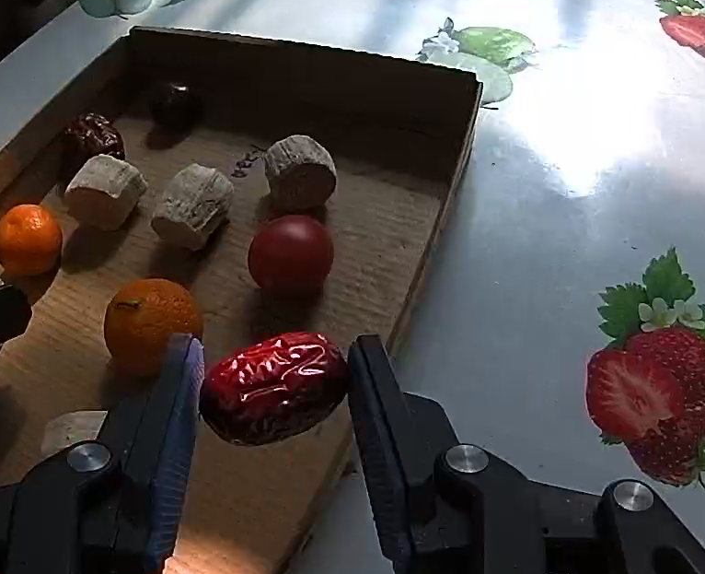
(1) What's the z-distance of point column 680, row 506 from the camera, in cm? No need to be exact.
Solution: I'd say 16 centimeters.
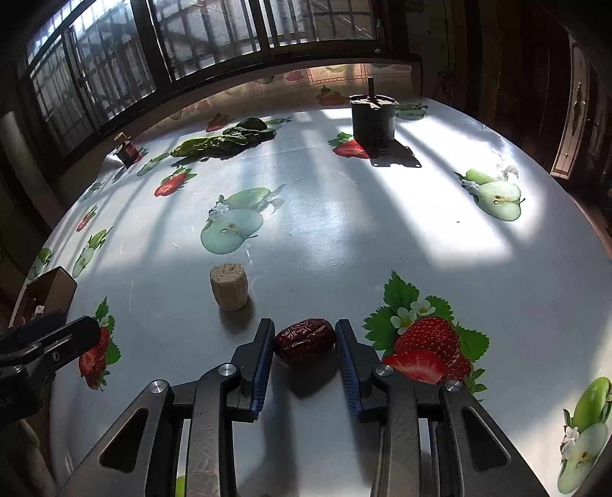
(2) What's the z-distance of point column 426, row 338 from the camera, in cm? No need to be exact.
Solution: I'd say 12 centimeters.
